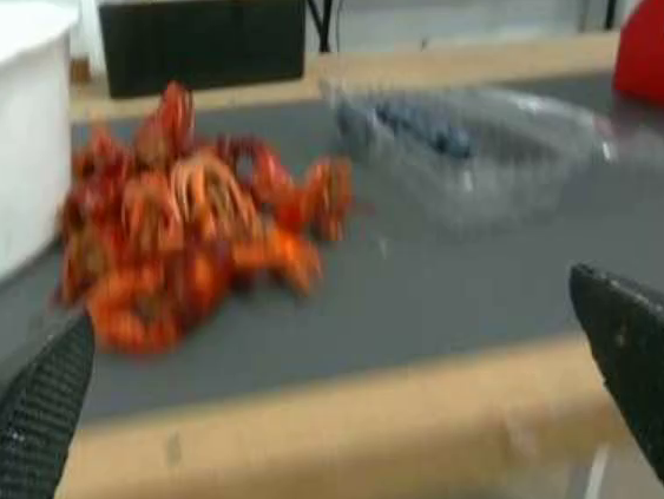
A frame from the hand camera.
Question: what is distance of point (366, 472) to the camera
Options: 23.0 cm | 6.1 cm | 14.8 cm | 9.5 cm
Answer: 23.0 cm

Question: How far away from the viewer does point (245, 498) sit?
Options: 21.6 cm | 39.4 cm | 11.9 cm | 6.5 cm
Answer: 21.6 cm

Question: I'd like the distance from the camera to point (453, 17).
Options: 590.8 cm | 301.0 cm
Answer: 301.0 cm

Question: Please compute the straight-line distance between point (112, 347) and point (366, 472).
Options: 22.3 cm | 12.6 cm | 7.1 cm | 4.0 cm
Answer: 12.6 cm

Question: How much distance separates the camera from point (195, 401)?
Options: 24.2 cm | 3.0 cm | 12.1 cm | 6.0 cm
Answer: 24.2 cm

